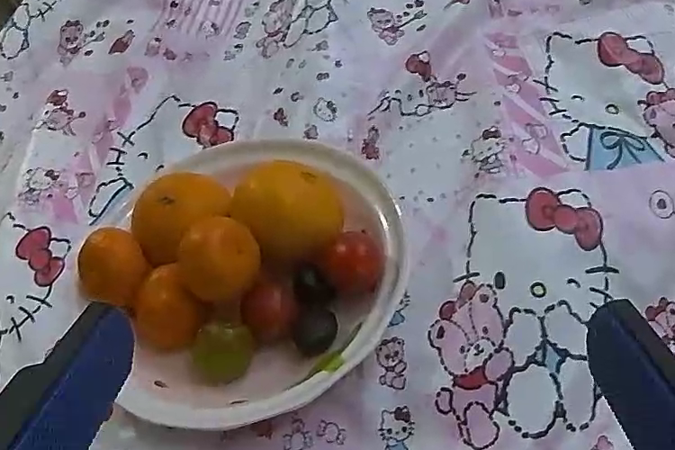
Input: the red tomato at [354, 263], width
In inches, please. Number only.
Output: 1.2
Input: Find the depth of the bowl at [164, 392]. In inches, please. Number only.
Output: 9.8
